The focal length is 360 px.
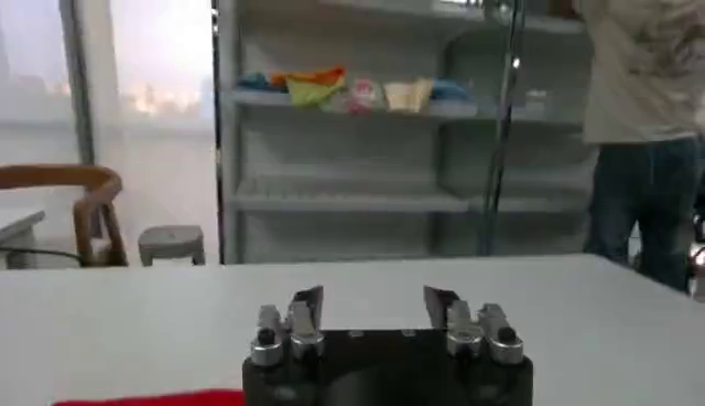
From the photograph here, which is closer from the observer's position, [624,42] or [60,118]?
[624,42]

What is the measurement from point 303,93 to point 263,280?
809 mm

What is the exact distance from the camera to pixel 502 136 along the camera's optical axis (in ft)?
4.171

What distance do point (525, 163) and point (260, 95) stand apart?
1.322m

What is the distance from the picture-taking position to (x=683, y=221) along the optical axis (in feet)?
4.593

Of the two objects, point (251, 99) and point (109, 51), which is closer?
point (251, 99)

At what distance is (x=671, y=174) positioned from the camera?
52.98 inches

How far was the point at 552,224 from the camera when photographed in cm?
189.8

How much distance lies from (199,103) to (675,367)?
1804 mm

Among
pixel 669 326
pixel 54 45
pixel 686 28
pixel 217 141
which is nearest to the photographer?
pixel 669 326

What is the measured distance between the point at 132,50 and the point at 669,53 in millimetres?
2112

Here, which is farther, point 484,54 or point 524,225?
point 524,225

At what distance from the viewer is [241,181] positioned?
5.001 ft

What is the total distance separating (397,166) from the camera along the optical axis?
5.590 ft

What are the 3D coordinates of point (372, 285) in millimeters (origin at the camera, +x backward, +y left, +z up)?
(-565, -30, -120)

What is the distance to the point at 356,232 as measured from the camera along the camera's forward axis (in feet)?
5.627

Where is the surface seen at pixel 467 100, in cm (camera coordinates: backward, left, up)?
(-137.8, -43.3, 40.5)

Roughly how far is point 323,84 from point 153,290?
884mm

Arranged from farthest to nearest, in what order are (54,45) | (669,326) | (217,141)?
(54,45), (217,141), (669,326)

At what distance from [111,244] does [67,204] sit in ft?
1.547

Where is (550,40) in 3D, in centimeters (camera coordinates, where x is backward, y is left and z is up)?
(-143.2, -78.1, 66.4)

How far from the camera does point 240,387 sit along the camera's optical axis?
1.127 ft

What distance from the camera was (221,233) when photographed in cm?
118.1
